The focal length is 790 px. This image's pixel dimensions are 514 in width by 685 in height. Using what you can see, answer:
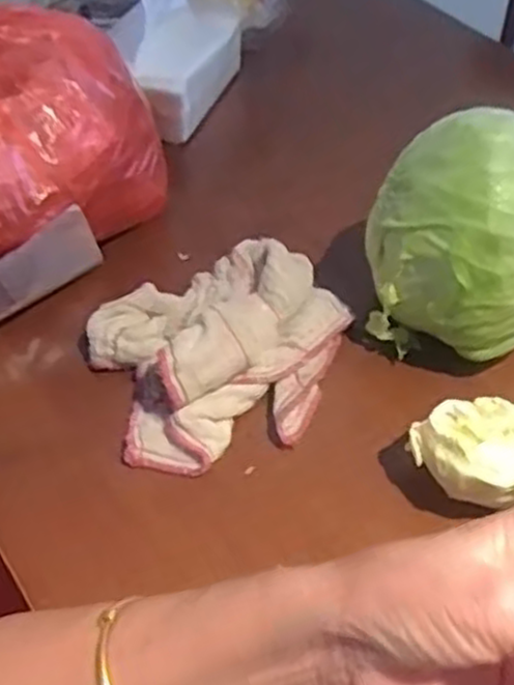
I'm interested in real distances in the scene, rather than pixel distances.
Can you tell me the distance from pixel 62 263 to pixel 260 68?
0.34 metres

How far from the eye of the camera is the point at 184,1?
68.8cm

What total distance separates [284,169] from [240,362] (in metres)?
0.33

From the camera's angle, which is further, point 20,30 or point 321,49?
point 321,49

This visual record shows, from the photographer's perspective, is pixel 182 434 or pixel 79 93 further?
pixel 79 93

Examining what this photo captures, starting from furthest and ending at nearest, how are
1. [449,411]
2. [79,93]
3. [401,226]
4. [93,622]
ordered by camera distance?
[79,93]
[401,226]
[449,411]
[93,622]

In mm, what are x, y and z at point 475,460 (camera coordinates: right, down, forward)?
(112, 61, 397)

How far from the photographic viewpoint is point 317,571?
0.880ft

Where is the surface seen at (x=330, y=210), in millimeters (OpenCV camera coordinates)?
(67, -118, 743)

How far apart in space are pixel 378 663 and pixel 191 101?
50.4cm

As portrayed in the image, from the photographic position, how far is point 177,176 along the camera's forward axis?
665mm

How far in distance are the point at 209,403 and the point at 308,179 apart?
35.2cm

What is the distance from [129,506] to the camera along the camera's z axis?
43.6 centimetres

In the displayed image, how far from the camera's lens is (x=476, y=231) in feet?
1.41

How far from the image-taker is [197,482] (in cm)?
44.0

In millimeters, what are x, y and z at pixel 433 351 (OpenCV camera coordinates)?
(112, 7, 500)

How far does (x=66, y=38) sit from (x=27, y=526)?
0.31 m

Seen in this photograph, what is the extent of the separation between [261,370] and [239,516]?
8.9 centimetres

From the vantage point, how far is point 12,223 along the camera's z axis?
19.33 inches

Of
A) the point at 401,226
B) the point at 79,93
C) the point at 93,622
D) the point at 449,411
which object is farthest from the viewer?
the point at 79,93

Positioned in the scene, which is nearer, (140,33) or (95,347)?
(95,347)

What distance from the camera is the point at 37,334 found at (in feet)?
1.79

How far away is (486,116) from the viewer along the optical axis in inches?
17.52
